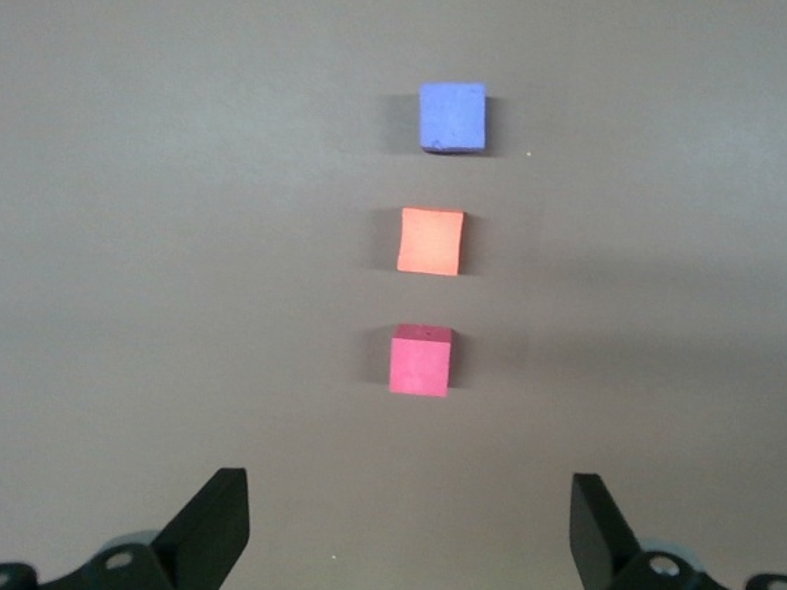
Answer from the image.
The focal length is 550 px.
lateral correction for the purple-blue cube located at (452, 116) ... right
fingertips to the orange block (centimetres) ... 39.5
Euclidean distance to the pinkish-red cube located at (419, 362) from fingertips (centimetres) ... 40.0
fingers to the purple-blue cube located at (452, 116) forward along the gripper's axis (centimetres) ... 37.1
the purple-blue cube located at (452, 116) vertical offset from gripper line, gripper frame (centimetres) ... up: 20.1
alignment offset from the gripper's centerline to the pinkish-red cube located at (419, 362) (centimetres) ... left: 1.6 / down: 4.0
